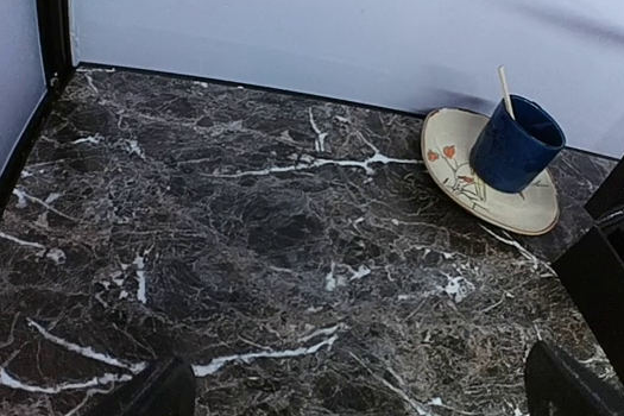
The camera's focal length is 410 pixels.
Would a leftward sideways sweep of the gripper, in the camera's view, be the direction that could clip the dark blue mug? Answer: no
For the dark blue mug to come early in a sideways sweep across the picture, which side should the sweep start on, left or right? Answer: right
